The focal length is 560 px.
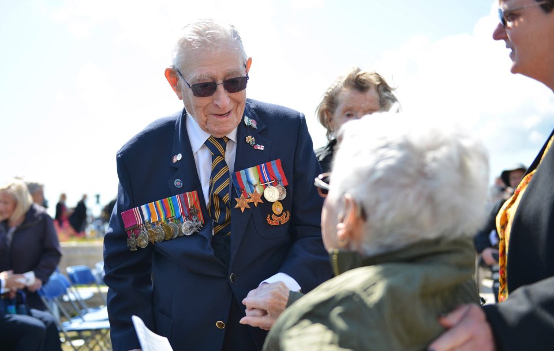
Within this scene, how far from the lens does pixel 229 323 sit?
2.54 meters

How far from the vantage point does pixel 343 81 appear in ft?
11.9

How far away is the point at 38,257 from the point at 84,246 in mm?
7504

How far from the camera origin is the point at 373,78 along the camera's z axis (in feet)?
11.8

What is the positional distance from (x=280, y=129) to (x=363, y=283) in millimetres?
1510

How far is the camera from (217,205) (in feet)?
8.52

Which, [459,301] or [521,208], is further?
[521,208]

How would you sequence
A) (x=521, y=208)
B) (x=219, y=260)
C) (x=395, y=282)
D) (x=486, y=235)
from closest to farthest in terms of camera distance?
(x=395, y=282)
(x=521, y=208)
(x=219, y=260)
(x=486, y=235)

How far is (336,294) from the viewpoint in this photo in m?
1.36

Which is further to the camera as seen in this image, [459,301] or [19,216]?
[19,216]

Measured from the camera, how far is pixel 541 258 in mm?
1671

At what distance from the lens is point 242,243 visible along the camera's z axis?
2516 millimetres

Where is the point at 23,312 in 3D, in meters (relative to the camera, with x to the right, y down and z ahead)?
(-2.68, 1.45, 5.93)

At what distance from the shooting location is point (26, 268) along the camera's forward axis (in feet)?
21.0

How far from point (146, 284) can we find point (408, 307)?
1684mm

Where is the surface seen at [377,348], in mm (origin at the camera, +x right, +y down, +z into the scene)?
(230, 396, 1280)

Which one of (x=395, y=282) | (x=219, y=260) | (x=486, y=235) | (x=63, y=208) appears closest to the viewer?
(x=395, y=282)

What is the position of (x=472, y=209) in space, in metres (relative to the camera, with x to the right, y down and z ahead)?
(0.50, 0.09, 1.43)

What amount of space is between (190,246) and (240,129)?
2.05 ft

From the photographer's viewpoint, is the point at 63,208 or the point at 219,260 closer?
the point at 219,260

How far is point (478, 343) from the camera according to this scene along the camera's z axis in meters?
1.44

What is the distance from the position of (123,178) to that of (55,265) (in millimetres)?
4518

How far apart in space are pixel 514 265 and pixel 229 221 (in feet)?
4.15
